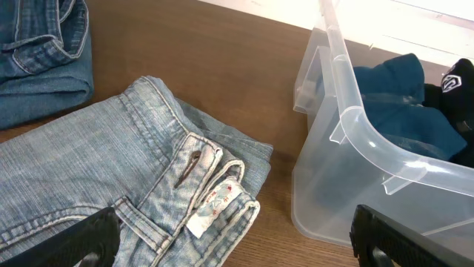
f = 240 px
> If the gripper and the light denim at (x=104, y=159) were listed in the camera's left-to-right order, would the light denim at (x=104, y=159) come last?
no
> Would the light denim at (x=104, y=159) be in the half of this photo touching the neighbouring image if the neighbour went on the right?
no
